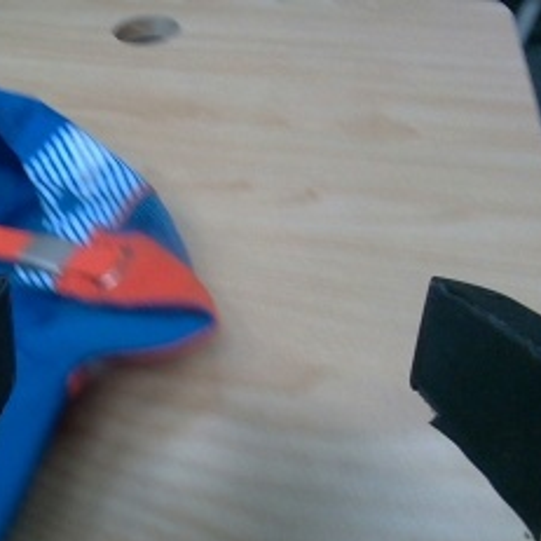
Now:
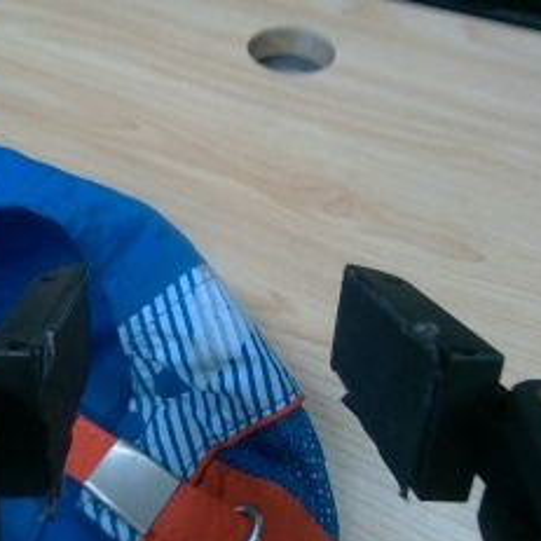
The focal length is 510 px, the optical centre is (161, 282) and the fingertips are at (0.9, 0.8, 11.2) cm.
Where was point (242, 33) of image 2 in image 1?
[107, 26]
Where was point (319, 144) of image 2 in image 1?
[171, 80]
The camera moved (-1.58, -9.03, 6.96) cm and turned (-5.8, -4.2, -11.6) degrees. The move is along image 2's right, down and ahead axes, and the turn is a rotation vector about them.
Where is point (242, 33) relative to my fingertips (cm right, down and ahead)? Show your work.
In image 1: (107, 26)
Lens distortion: small
Without the rotation = (107, 26) rotated by (5.8, 4.2, 11.6) degrees = (203, -44)
Disparity in y = -44 - 33 = -77 px
Pixels from centre = -44 - 282 = -326 px
Depth = (focal length * move down - pixels from centre * move ahead) / disparity = (510 * (-9.03) - (-326) * 6.96) / (-77) = (-4605.3 - (-2268.96)) / (-77) = -2336.34 / (-77) = 30.3 cm
Right of the camera = (x - centre x) * depth / focal length = (242 - 161) * 30.3 / 510 = 4.8 cm
Down from the camera = (y - centre y) * depth / focal length = (33 - 282) * 30.3 / 510 = -14.8 cm
From the fingertips = (right, down, depth) - fingertips = (4.8, -14.8, 30.3) - (0.9, 0.8, 11.2) = (3.9, -15.6, 19.1) cm
Between the fingers? no
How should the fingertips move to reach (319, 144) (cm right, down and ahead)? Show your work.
In image 1: (171, 80)
Lens distortion: small
Without the rotation = (171, 80) rotated by (5.8, 4.2, 11.6) degrees = (258, 27)
Disparity in y = 27 - 144 = -117 px
Pixels from centre = 27 - 282 = -255 px
Depth = (focal length * move down - pixels from centre * move ahead) / disparity = (510 * (-9.03) - (-255) * 6.96) / (-117) = (-4605.3 - (-1774.8)) / (-117) = -2830.5 / (-117) = 24.2 cm
Right of the camera = (x - centre x) * depth / focal length = (319 - 161) * 24.2 / 510 = 7.5 cm
Down from the camera = (y - centre y) * depth / focal length = (144 - 282) * 24.2 / 510 = -6.5 cm
From the fingertips = (right, down, depth) - fingertips = (7.5, -6.5, 24.2) - (0.9, 0.8, 11.2) = (6.6, -7.3, 13.0) cm
Between the fingers? no
